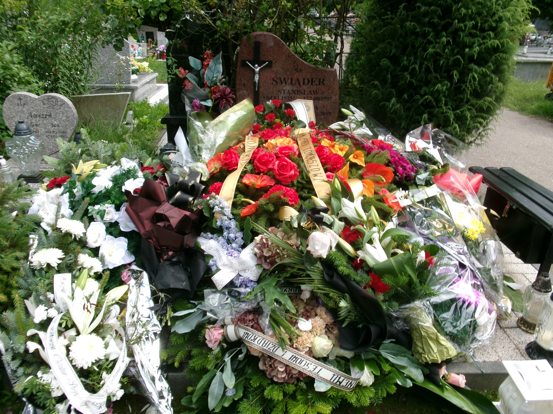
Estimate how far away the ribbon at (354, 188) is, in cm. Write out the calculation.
Endpoints: (352, 178), (361, 196)
True span ≈ 9.0 cm
Span in the image = √((361 - 352)² + (196 - 178)²) = 20 px
Focal length ≈ 450 px
Distance = focal length × true span / span in the image = 450 × 9.0 / 20 = 202.5 cm
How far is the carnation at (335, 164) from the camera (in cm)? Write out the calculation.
Endpoints: (325, 163), (345, 163)
True span ≈ 9.7 cm
Span in the image = 345 - 325 = 20 px
Distance = focal length × true span / span in the image = 450 × 9.7 / 20 = 218.2 cm
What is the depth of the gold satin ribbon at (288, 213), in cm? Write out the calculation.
Endpoints: (278, 213), (298, 213)
True span ≈ 9.0 cm
Span in the image = 298 - 278 = 20 px
Distance = focal length × true span / span in the image = 450 × 9.0 / 20 = 202.5 cm
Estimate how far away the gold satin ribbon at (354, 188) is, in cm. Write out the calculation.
Endpoints: (352, 178), (361, 196)
True span ≈ 9.0 cm
Span in the image = √((361 - 352)² + (196 - 178)²) = 20 px
Distance = focal length × true span / span in the image = 450 × 9.0 / 20 = 202.5 cm
